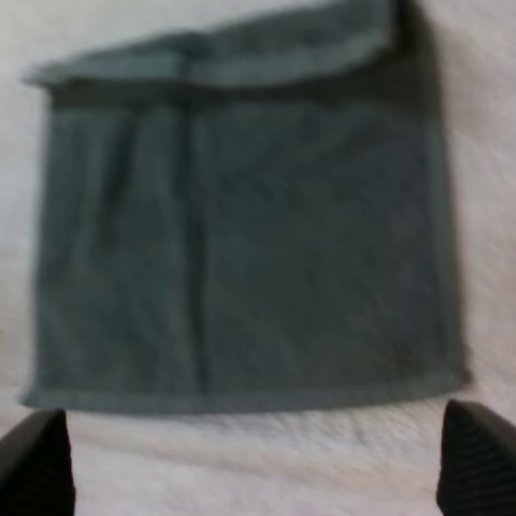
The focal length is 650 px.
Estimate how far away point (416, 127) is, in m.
0.33
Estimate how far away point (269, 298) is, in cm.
35.8
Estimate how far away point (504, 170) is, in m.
0.31
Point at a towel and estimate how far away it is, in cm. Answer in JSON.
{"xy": [244, 238], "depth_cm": 36.5}
